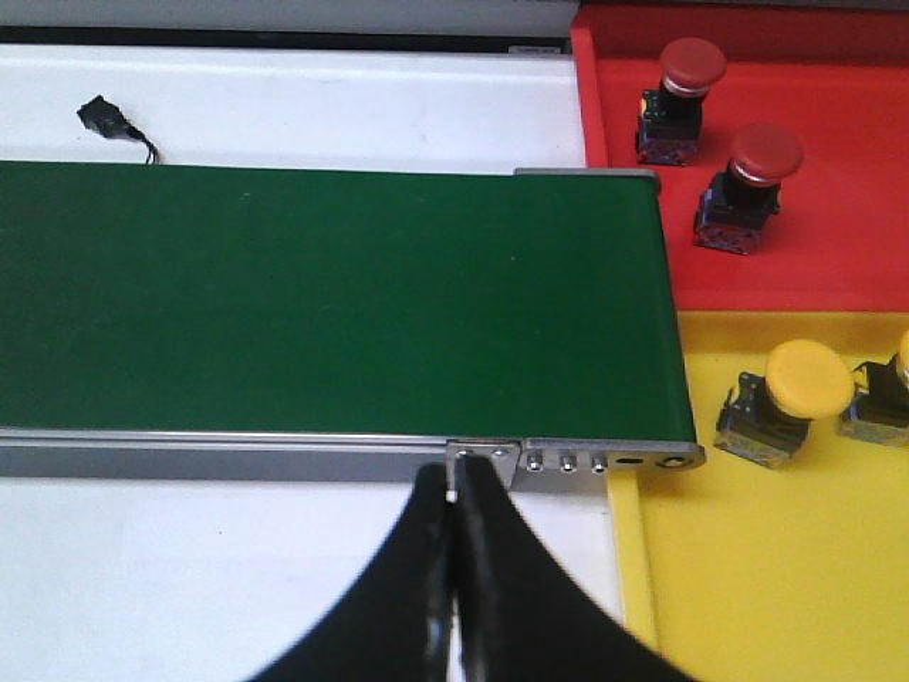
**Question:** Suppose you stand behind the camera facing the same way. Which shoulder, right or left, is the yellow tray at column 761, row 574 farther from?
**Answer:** left

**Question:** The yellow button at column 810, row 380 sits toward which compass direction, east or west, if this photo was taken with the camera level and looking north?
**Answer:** east

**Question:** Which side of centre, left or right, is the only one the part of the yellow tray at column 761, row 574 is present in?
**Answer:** right

